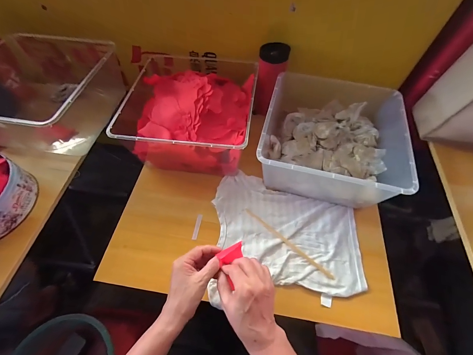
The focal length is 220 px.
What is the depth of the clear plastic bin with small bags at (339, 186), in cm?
56.0
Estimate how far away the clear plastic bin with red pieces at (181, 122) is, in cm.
57.7
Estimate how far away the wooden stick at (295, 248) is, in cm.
48.8
